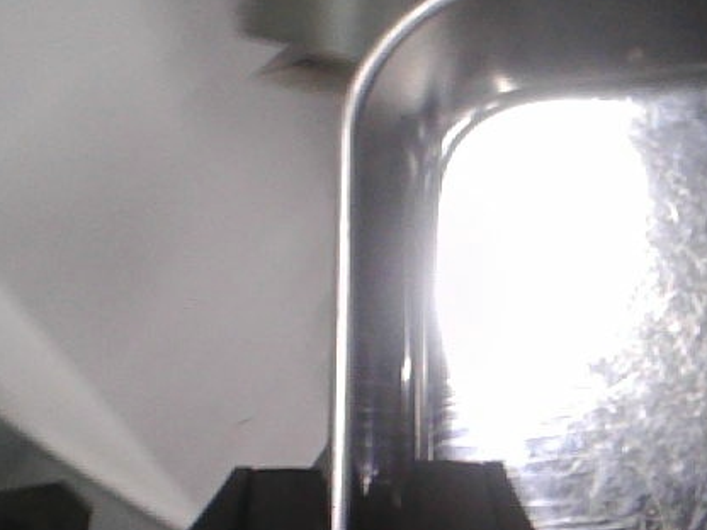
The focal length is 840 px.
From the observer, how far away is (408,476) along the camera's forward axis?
0.106m

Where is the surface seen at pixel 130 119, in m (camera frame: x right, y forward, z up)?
(-0.178, 0.670, 0.116)

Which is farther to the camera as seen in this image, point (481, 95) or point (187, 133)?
point (187, 133)

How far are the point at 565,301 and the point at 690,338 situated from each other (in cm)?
2.3

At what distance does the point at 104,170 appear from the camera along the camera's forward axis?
0.668m

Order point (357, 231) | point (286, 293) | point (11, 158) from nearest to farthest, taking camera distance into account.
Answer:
point (357, 231), point (11, 158), point (286, 293)

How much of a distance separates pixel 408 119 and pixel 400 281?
0.104 ft

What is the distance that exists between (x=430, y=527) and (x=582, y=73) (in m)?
0.109

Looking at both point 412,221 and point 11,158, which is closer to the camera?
point 412,221

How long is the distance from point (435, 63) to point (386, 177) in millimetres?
25

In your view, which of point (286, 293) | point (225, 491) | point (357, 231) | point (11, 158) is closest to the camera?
point (225, 491)

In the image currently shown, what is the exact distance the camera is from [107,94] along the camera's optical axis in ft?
2.127

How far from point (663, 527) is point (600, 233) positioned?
2.12 inches

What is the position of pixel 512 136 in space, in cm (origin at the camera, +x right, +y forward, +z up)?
(3.2, 17.0, 2.6)

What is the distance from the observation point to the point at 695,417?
149 mm

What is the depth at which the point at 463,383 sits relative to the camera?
0.155m

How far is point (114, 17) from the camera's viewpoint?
63.3 cm

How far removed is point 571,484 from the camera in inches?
5.77

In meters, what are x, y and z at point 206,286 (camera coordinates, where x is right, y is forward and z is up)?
(-0.143, 0.816, -0.021)

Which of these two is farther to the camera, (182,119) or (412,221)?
(182,119)

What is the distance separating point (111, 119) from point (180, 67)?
0.080 metres

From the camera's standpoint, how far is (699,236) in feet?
0.512

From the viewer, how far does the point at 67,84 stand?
61.8 centimetres
